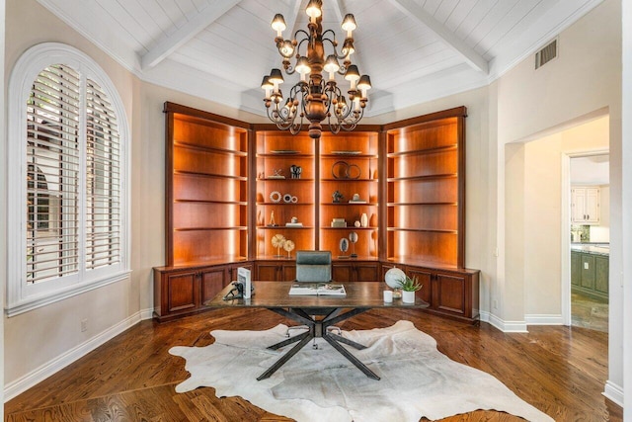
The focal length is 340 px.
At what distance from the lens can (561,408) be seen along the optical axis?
8.18ft

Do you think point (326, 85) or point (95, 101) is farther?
point (95, 101)

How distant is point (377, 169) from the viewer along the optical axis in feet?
17.5

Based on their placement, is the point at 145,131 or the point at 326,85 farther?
the point at 145,131

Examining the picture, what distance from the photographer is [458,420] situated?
233 centimetres

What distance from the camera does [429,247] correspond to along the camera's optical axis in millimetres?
5082

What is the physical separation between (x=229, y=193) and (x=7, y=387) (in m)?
3.37

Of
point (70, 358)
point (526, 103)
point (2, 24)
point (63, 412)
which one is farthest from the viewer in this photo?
point (526, 103)

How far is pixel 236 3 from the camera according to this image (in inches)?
139

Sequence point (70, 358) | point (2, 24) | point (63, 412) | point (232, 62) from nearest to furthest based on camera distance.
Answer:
point (2, 24) → point (63, 412) → point (70, 358) → point (232, 62)

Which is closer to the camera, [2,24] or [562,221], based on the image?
[2,24]

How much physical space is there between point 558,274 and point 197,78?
544 centimetres

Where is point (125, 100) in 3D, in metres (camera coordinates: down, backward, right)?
(-1.31, -4.01, -2.25)

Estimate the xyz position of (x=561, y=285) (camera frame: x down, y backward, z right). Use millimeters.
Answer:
(935, -4273, 3099)

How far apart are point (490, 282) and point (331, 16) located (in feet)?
12.5

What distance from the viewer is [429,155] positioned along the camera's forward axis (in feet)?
16.5

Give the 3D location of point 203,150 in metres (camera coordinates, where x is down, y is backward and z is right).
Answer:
(-0.89, -5.02, -1.66)

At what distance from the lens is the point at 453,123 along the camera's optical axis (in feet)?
15.6

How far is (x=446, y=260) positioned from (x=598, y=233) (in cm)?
399

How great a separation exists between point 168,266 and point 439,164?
4.00m

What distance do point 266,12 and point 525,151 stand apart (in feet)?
11.8

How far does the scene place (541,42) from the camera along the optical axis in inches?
136

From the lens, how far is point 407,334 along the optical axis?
3.84 m
